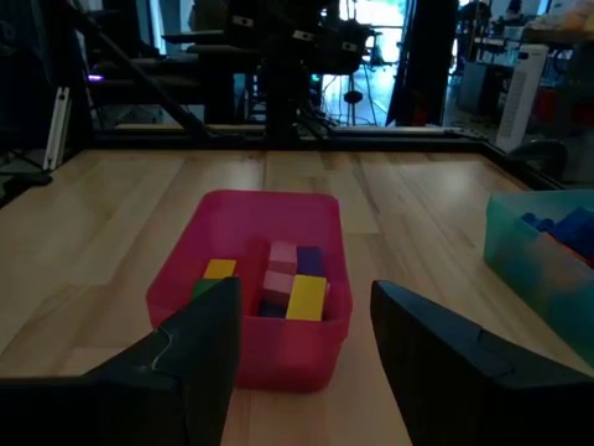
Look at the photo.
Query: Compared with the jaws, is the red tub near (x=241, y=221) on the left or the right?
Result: left
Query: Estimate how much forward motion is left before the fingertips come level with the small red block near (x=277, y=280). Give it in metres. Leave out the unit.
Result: 0.187
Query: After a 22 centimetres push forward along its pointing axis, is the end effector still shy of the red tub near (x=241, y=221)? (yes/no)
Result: Yes.
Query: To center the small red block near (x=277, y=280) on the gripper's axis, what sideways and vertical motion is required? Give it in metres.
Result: left by 0.007; down by 0.097
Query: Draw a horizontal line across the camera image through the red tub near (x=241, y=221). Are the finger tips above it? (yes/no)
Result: No.
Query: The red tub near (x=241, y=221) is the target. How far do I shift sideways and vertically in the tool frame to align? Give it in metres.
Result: left by 0.041; down by 0.080
